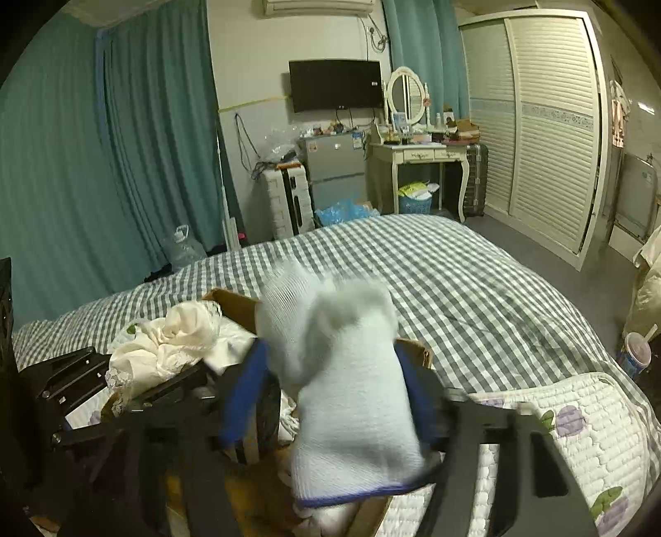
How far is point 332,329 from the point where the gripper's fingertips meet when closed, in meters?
0.03

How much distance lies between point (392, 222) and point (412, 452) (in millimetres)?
524

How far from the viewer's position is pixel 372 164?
5.941 ft

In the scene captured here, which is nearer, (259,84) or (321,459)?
(321,459)

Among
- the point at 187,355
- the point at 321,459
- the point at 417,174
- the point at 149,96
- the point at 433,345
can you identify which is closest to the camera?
the point at 321,459

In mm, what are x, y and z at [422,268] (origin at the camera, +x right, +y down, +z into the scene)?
(148, -13, 389)

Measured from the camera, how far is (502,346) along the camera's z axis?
26.0 cm

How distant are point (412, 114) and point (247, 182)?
1487 millimetres

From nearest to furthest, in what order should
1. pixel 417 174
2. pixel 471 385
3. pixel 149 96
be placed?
pixel 471 385
pixel 149 96
pixel 417 174

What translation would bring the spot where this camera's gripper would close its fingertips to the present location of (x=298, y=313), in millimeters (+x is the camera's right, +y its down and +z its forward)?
(-15, -21, -21)

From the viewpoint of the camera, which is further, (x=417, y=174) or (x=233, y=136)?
(x=417, y=174)

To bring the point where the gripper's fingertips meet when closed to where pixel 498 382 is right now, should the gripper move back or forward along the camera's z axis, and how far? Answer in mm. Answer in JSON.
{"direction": "forward", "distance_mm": 101}

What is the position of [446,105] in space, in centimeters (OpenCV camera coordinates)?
(107.7, -158.1, 177.2)

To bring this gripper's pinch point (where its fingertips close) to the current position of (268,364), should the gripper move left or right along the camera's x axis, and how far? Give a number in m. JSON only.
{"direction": "left", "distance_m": 0.027}

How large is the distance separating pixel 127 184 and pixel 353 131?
1761mm

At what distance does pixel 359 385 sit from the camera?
0.268 ft

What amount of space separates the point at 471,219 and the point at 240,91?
2.19m

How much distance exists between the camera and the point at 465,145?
5.409 feet

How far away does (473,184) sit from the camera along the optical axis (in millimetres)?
1864

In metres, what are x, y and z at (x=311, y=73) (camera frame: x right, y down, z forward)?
(-0.132, -1.476, 1.417)

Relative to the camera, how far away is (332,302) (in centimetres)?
10.6

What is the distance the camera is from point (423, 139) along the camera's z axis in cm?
167.7

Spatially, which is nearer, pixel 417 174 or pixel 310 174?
pixel 310 174

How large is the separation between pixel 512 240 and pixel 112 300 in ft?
7.67

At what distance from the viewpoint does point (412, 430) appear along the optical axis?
0.07 m

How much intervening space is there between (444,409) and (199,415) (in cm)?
8.0

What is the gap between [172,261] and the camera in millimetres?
1545
